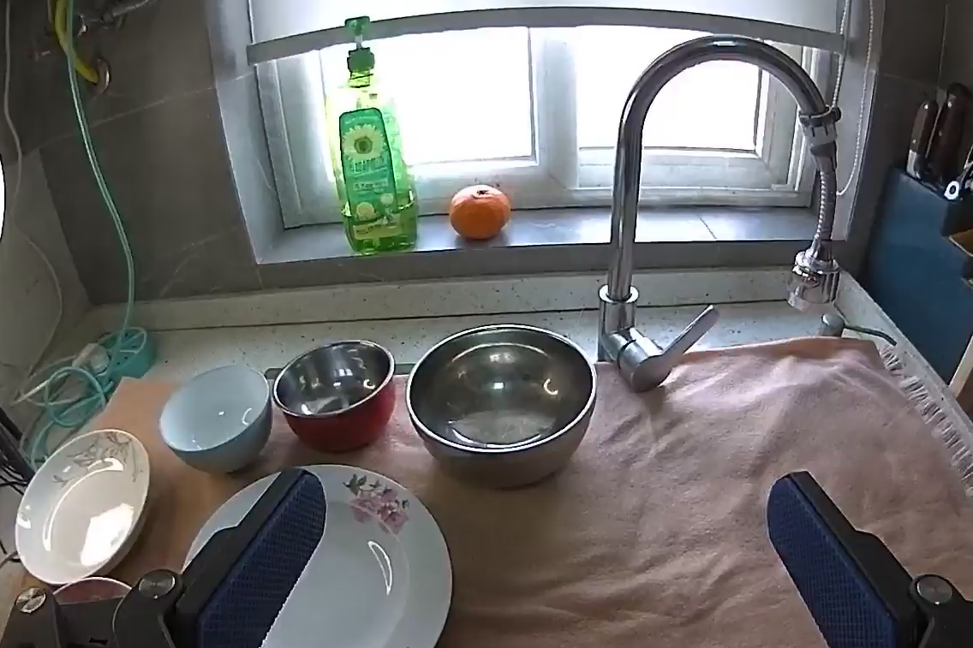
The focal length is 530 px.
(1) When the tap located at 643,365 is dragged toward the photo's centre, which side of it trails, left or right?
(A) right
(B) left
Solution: A
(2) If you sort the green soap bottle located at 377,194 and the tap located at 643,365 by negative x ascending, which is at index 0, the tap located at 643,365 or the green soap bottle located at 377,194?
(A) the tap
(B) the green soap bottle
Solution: A
